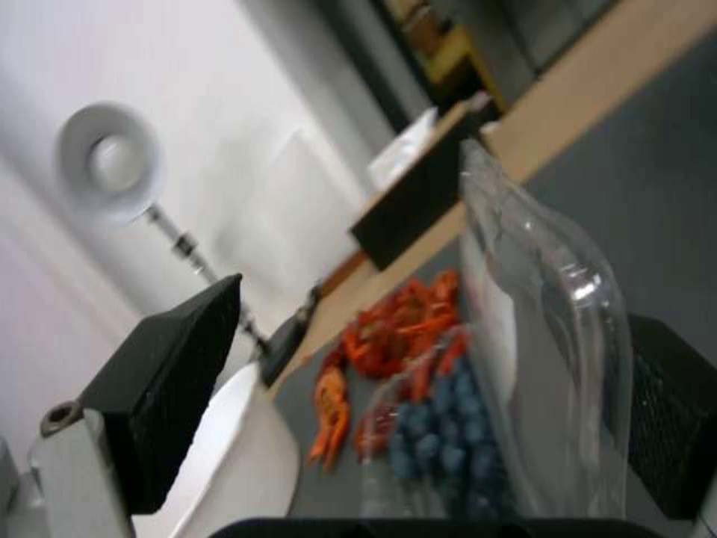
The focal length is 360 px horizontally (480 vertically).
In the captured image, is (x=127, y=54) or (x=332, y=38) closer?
(x=127, y=54)

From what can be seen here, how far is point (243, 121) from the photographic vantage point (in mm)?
754

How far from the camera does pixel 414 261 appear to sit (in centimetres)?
54.5

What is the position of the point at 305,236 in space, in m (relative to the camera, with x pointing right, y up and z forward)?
(-0.120, 0.060, 0.794)

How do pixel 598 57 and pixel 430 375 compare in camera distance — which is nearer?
pixel 430 375

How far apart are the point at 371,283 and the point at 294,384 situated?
0.185 metres

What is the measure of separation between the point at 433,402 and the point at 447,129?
0.343 meters

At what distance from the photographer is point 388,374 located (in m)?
0.378

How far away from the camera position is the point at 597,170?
0.333 m

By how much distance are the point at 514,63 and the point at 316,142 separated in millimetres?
2258

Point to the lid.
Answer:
(538,329)

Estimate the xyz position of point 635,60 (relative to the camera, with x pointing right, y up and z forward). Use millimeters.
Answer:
(310, 179, 405)

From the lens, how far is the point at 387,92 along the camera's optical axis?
2.613ft

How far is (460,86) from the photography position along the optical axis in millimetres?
2234

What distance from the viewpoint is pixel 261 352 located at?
0.795 m

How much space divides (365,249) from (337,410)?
0.838 feet

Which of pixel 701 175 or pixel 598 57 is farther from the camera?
pixel 598 57

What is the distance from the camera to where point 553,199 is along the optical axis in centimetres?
36.1

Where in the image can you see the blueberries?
[441,440]
